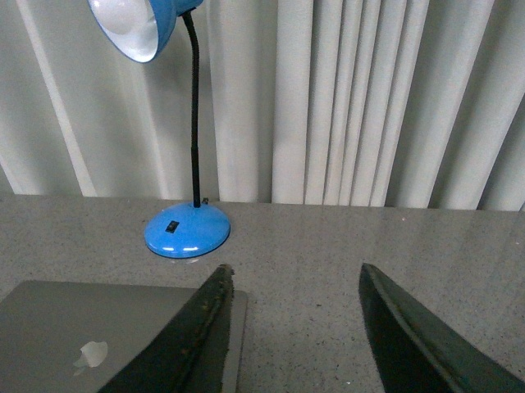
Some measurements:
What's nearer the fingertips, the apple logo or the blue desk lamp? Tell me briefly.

Go with the apple logo.

